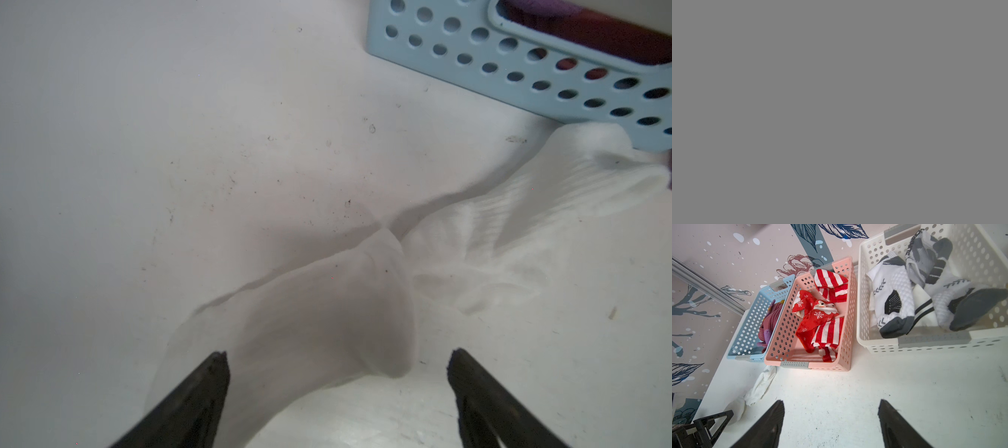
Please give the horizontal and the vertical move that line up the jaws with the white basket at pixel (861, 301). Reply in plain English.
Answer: 67 millimeters to the right and 26 millimeters up, roughly.
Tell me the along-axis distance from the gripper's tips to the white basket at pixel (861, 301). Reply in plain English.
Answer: 214 millimeters along the approach axis.
